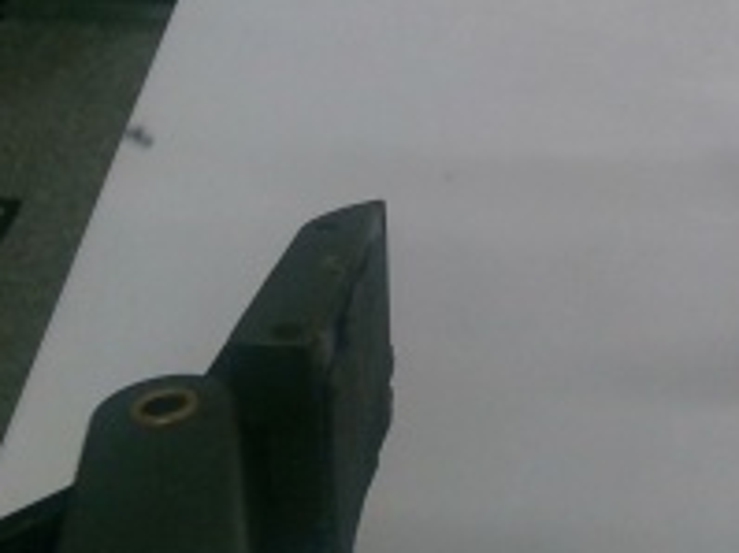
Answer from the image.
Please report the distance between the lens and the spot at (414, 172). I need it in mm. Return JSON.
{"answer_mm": 196}
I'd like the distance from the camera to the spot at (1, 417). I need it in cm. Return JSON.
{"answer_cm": 90.7}
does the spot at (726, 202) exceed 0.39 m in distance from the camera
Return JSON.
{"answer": false}
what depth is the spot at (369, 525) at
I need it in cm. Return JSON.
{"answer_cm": 14.8}
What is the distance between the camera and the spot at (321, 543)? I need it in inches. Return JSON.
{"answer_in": 3.0}
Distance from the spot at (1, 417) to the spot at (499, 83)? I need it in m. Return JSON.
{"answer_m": 0.833}
